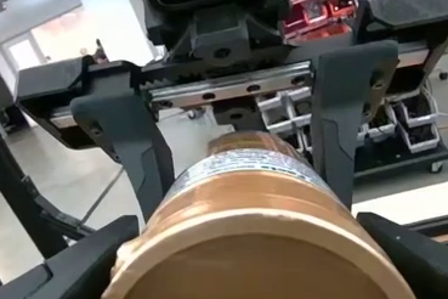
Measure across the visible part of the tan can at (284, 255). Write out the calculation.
True size ≈ 4.7 cm
Edges: (118, 255), (385, 255)
Size in the image = 385 − 118 = 267 px
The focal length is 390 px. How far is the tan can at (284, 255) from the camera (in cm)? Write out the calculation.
Distance from the camera = focal length × true size / size in the image = 390 × 4.7 / 267 = 6.9 cm
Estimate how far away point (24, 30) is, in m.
4.895
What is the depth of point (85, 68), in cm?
17.2
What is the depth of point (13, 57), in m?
4.966
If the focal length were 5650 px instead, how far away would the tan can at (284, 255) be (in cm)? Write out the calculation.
Distance from the camera = focal length × true size / size in the image = 5650 × 4.7 / 267 = 99.5 cm
